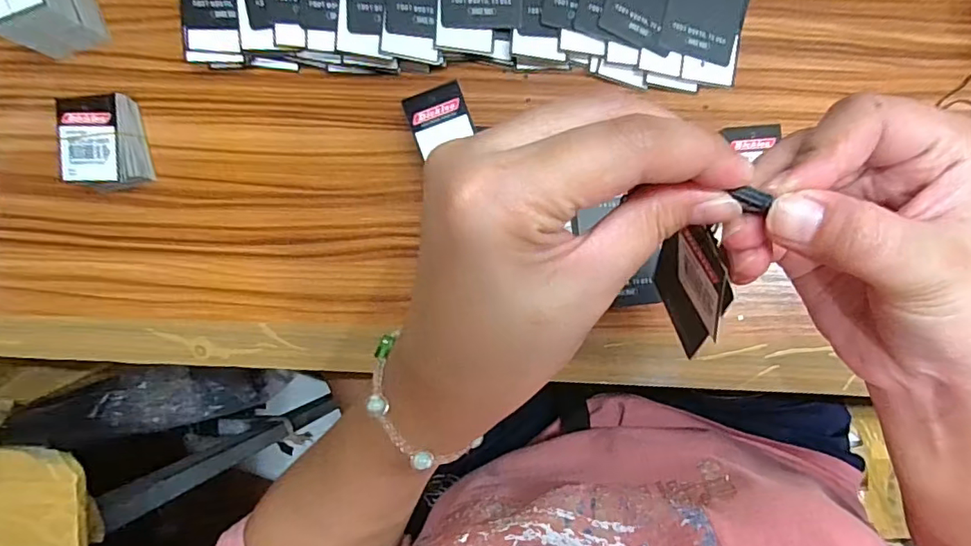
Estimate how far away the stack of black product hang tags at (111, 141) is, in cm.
34.0
